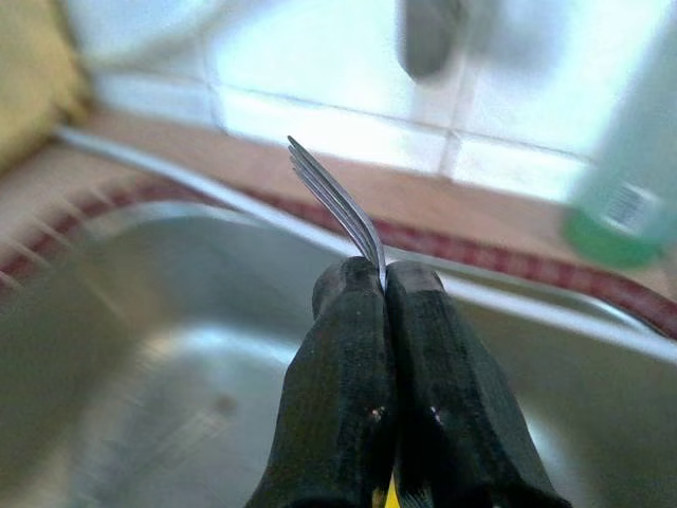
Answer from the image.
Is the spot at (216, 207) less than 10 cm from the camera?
No.
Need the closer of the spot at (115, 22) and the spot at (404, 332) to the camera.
Looks like the spot at (404, 332).
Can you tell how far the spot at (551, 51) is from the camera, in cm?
It's 25.5 cm away.
